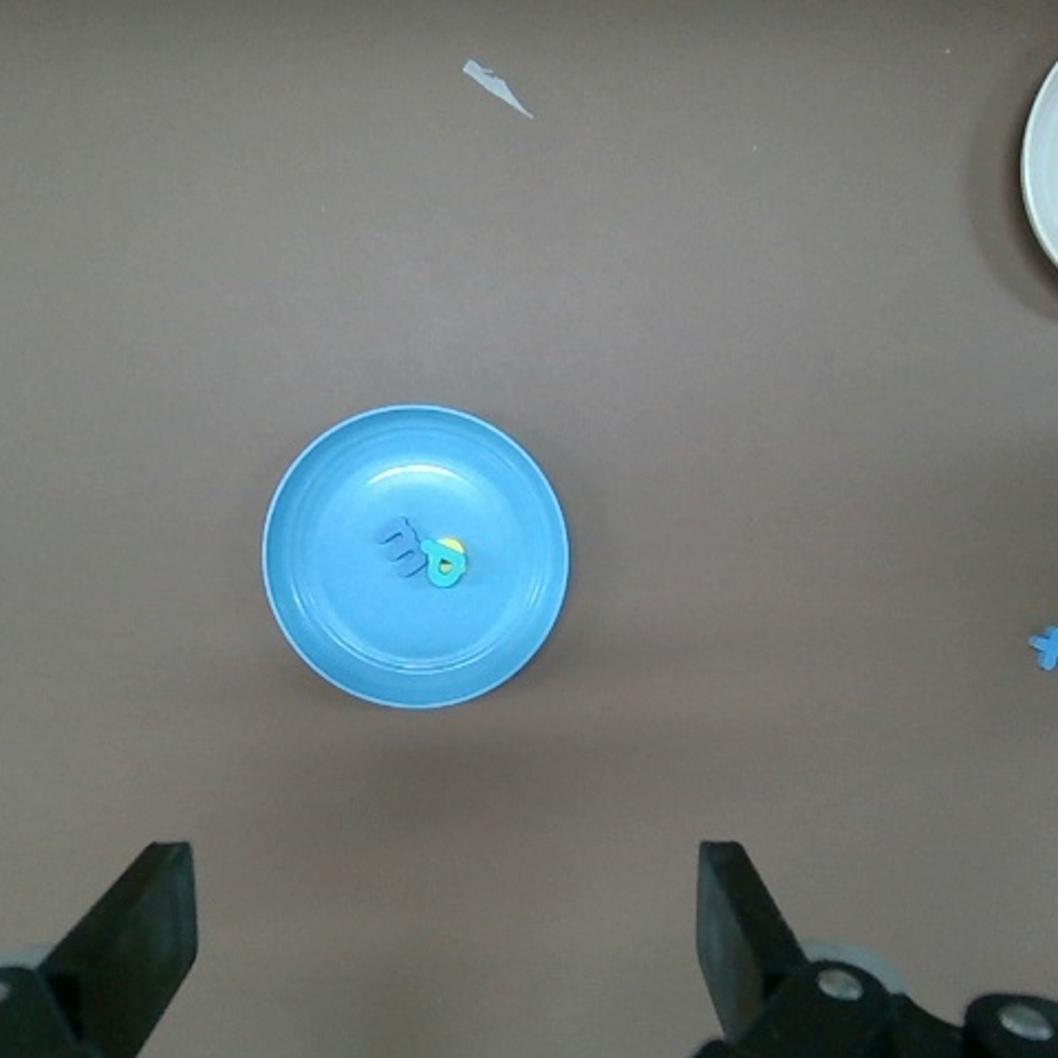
Q1. I'm wondering whether the blue plate is less wide than 26 centimeters.
A1. yes

Q2. In this picture, how far from the camera is the blue plate, in cm?
A2. It's about 56.6 centimeters away.

